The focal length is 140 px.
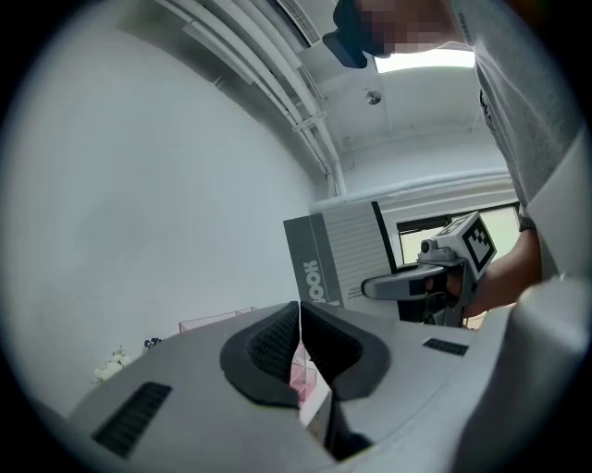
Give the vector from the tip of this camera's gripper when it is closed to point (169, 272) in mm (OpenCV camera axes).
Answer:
(-555, 115, 358)

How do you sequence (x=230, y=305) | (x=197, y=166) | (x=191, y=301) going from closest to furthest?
(x=191, y=301) < (x=197, y=166) < (x=230, y=305)

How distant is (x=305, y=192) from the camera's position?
1.809 meters

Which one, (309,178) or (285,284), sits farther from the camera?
(309,178)

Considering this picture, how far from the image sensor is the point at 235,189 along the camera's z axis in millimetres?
852

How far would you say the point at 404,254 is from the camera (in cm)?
180.5

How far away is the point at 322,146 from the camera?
5.821 ft

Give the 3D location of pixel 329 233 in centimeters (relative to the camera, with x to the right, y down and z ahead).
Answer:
(4.4, 0.0, 18.3)

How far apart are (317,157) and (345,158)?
2.101 ft

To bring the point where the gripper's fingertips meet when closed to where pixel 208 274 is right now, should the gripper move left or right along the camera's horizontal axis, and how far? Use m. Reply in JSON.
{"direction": "left", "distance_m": 0.461}

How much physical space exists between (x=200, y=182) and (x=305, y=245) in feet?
2.481

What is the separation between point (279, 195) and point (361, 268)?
3.972 ft

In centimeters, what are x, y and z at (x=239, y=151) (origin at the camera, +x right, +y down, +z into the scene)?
(-42.0, -60.1, 89.2)

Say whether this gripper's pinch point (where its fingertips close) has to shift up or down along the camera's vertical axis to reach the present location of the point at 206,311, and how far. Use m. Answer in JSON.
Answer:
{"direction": "down", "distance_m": 0.343}

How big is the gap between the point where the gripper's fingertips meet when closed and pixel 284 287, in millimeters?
1159

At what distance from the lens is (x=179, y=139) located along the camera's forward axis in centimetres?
52.2

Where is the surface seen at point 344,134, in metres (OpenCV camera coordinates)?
(0.758, -1.572, 1.884)

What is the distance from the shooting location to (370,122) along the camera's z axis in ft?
5.330

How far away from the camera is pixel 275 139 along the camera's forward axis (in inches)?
51.71

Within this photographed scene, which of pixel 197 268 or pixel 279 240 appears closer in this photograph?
pixel 197 268

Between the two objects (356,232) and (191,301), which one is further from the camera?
(191,301)

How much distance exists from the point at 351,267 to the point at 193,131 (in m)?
1.004

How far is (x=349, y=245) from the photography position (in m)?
0.176

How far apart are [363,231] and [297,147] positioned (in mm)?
1984

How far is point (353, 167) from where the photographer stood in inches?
76.07

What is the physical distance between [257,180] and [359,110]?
1.806 meters

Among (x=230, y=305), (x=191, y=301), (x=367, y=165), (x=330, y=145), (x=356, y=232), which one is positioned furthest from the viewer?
(x=367, y=165)
